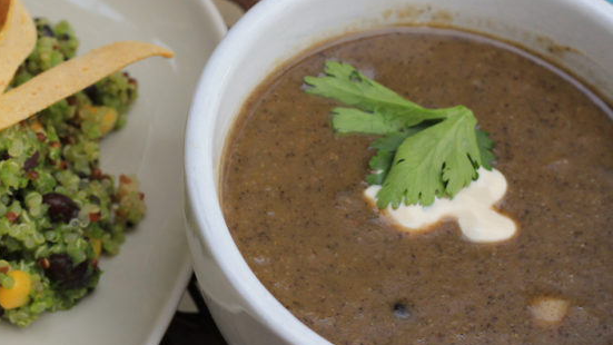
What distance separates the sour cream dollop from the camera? 337 mm.
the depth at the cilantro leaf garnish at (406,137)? 347 mm.
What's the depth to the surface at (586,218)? 337 mm.
